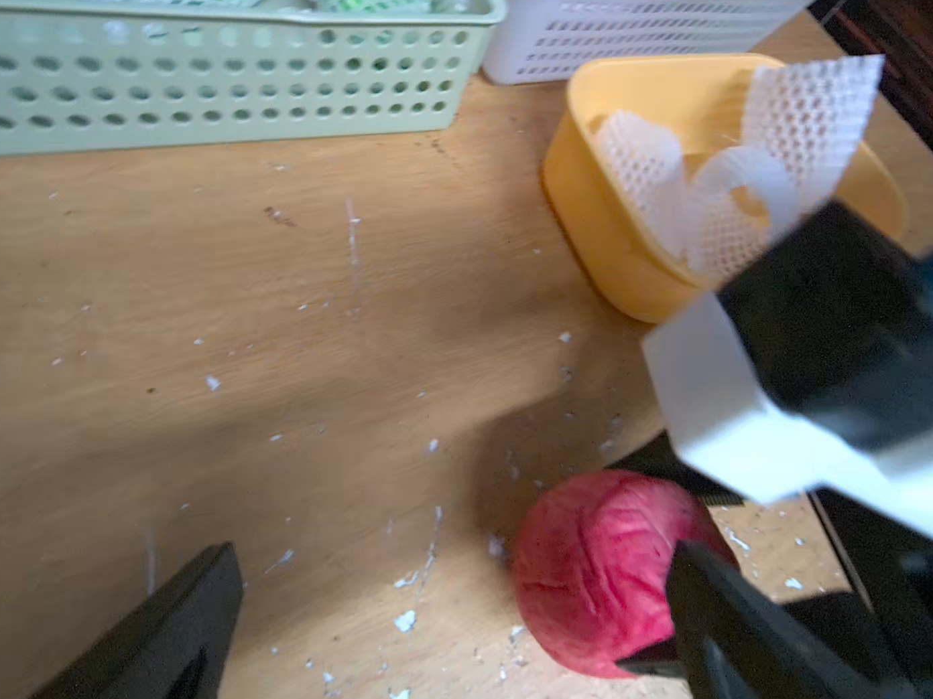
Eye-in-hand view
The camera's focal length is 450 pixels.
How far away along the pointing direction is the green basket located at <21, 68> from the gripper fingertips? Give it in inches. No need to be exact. I'd say 6 in.
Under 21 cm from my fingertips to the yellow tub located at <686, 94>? no
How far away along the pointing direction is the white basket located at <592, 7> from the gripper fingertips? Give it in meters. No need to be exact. 0.27 m along the approach axis.
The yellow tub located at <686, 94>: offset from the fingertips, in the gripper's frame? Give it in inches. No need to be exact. Go 7 in to the right, 3 in up and 12 in forward.
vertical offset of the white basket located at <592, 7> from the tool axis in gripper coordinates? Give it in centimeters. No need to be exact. Move the gripper 12 cm up.
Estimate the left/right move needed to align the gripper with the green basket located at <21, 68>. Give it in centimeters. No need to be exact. Should be 18 cm to the left.
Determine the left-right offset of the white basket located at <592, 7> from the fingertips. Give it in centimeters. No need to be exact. Close to 9 cm to the right.
